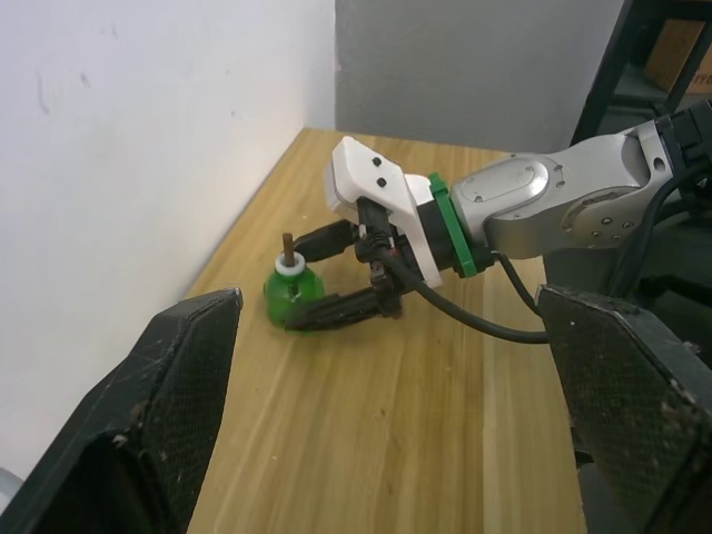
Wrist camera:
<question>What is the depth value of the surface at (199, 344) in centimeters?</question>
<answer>It's roughly 7.8 cm from the lens.</answer>
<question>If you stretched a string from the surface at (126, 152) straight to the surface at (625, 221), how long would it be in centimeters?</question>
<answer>It comes to 30.4 cm.</answer>
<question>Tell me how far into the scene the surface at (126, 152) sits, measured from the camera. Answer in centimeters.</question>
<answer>Somewhere near 27.7 cm.</answer>
